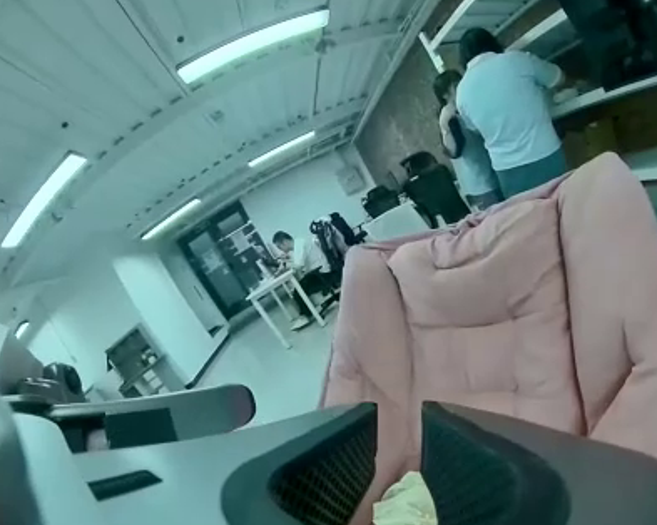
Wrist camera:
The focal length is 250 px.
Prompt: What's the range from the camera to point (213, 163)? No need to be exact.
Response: 4.1 metres or so.

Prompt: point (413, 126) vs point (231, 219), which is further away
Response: Point (231, 219) is further.

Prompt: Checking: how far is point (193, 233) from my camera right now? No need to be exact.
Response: I'd say 5.2 metres.

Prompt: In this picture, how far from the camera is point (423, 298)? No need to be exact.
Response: 0.5 metres, roughly.

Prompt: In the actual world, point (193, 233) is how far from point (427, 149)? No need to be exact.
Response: About 4.7 metres apart.

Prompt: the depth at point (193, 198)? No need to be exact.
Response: It's roughly 4.3 metres from the lens.

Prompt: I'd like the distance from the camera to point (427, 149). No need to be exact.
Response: Approximately 3.1 metres.

